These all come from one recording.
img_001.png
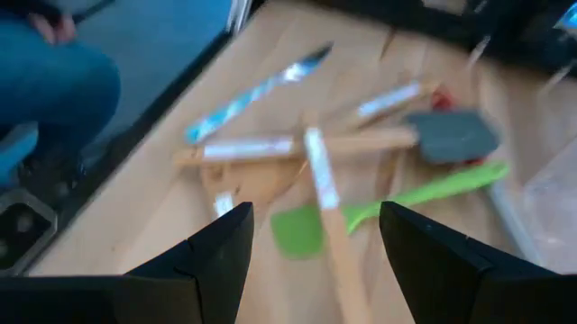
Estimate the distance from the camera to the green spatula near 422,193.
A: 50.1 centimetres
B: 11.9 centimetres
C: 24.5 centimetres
C
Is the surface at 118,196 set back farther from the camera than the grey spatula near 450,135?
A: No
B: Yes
A
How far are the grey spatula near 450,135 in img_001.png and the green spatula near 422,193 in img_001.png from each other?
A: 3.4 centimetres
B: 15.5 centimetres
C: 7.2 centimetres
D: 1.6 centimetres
C
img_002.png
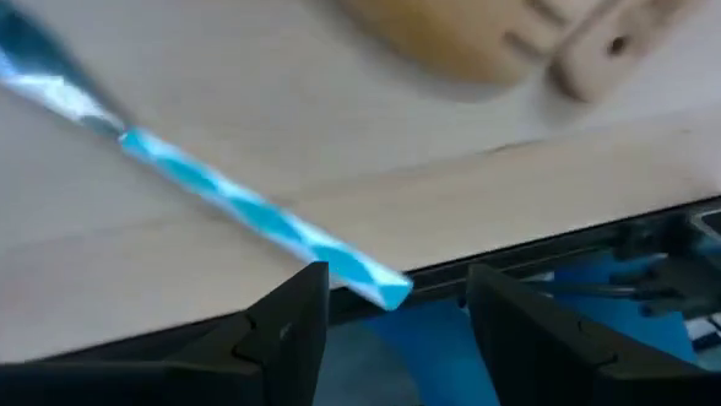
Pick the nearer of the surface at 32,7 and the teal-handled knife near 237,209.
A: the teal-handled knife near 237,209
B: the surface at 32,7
B
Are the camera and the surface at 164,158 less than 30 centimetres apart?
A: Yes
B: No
A
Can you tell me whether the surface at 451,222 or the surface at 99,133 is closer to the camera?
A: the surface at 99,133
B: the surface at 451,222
A
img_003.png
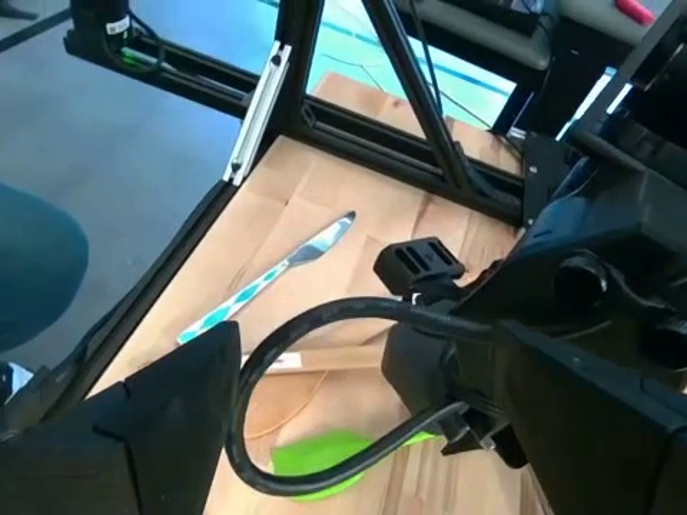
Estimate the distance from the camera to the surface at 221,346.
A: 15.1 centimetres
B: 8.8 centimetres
B
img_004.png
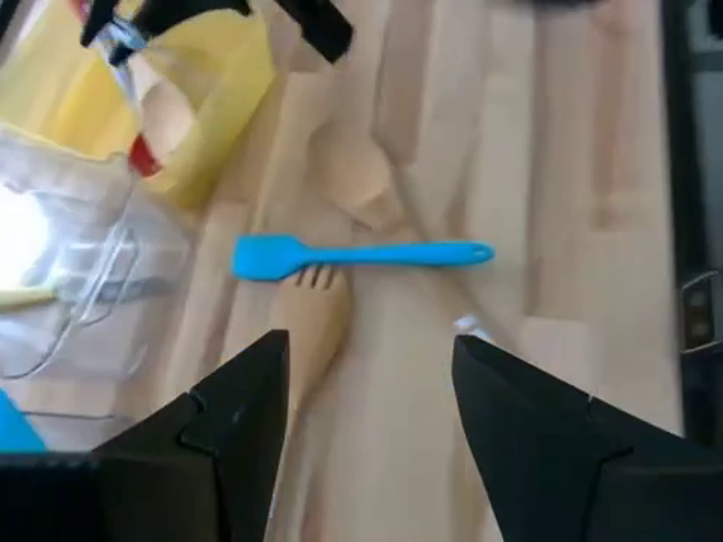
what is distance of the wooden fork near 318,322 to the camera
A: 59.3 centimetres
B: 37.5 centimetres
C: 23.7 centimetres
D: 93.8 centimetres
B
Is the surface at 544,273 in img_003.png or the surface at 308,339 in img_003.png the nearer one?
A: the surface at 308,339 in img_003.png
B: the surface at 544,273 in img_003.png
B
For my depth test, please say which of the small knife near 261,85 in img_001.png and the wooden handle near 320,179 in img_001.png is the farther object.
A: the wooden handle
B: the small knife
B
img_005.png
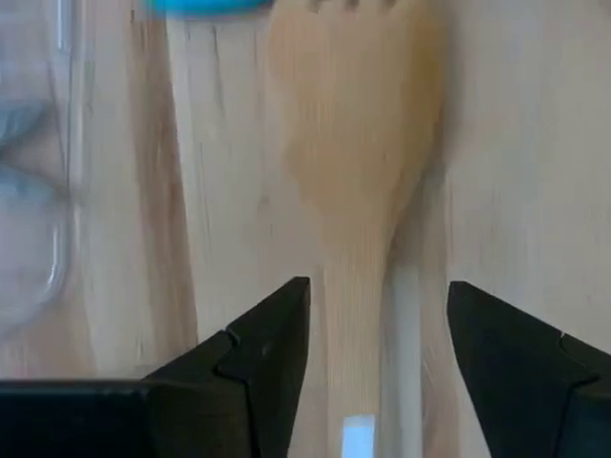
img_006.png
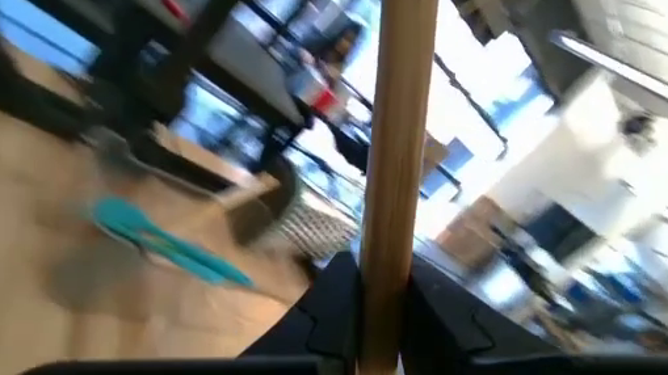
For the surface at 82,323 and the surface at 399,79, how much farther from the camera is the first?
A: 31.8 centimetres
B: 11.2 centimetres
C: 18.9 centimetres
A
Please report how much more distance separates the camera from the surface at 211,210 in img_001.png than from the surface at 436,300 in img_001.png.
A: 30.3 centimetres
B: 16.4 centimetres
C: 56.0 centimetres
B
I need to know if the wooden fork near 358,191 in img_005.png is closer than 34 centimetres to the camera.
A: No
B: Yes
B
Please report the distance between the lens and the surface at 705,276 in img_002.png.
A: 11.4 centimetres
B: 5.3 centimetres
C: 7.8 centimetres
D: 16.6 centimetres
D
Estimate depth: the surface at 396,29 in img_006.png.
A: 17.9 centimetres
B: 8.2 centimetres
B
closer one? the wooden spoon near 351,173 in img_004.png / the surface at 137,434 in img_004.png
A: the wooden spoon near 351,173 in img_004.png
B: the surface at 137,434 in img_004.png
B
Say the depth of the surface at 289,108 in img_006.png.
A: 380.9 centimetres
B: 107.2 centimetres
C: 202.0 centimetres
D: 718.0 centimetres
B
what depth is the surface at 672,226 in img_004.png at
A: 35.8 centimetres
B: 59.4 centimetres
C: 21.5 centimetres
A
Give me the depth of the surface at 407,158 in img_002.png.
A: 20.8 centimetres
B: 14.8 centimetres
B
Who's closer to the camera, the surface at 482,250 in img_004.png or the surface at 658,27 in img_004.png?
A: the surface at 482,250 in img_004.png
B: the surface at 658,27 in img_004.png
A
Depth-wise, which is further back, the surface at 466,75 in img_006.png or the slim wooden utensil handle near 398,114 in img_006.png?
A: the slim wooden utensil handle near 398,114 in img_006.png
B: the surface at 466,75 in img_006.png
B
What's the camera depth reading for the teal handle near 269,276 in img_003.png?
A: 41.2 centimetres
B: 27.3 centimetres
A
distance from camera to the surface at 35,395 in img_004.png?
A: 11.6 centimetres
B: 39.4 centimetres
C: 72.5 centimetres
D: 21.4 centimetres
B
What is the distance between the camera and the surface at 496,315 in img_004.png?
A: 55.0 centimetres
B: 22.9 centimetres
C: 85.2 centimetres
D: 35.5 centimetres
D
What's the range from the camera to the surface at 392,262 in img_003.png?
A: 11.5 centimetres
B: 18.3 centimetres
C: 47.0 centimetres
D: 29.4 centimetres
D
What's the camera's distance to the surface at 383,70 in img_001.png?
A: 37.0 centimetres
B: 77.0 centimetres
A
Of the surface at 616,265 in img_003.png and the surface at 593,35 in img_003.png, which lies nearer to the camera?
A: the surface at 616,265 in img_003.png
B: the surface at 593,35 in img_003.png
A
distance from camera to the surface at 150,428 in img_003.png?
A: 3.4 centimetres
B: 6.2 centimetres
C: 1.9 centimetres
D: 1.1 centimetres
B
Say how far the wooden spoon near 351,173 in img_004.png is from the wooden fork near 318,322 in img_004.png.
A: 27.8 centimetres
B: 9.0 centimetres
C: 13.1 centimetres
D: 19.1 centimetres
C
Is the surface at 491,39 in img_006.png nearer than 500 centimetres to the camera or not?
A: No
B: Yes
B
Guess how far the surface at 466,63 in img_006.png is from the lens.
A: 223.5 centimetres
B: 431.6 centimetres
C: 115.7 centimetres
B
